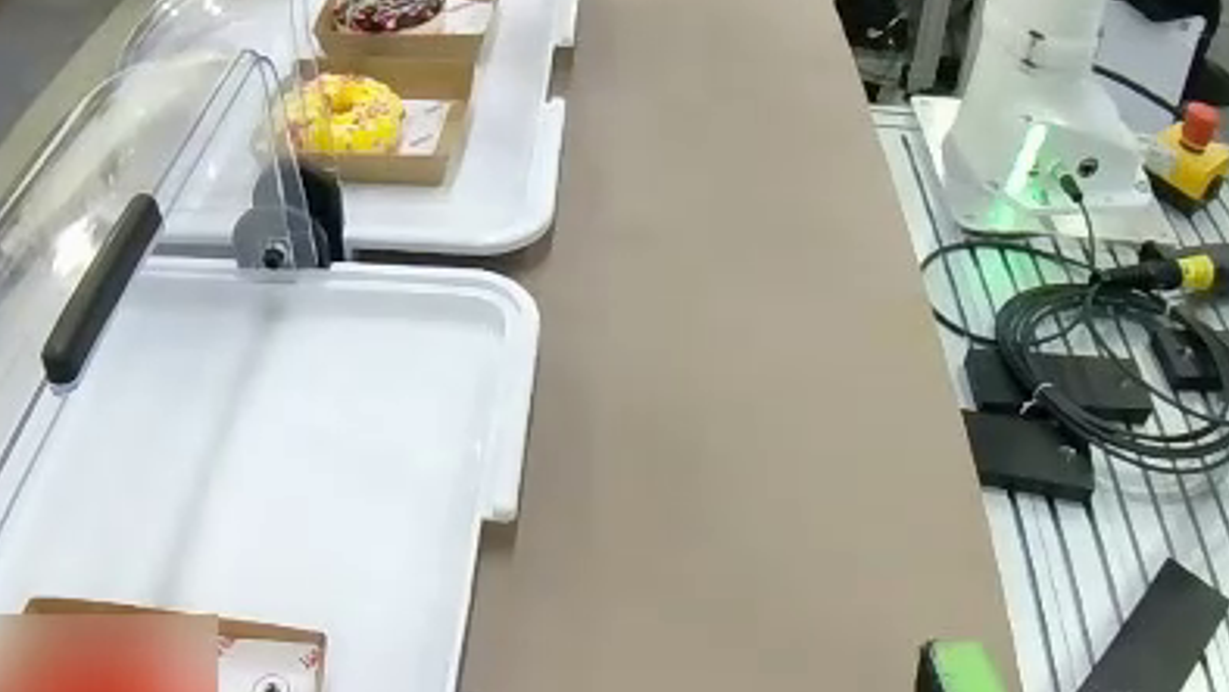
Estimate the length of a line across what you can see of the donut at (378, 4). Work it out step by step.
Physical size: about 8.8 cm
Edges: (338, 3), (444, 3)
Size in the image = 444 - 338 = 106 px
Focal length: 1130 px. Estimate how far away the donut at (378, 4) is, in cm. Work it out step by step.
Depth = focal length * physical size / size in the image = 1130 * 8.8 / 106 = 93.8 cm
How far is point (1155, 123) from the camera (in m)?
1.172
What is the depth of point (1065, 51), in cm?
89.6
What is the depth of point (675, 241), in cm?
71.9
